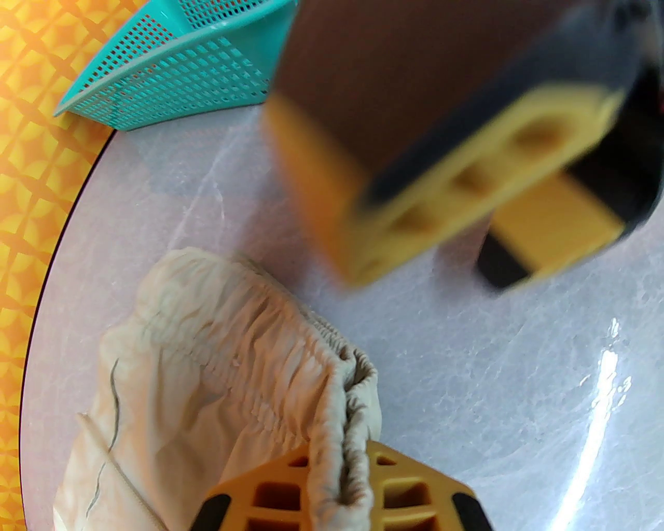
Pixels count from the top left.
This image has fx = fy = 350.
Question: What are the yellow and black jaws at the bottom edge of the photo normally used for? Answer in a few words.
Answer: Gripping and holding objects

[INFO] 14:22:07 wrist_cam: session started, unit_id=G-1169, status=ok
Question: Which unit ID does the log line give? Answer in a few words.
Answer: G-1169

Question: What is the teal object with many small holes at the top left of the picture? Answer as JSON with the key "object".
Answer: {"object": "basket"}

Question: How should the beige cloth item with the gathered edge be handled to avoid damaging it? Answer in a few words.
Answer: Grip gently, don't yank it

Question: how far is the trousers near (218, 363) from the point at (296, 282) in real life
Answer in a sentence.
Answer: The actual distance between the point at (296, 282) and the trousers near (218, 363) is close to 2.6 in.

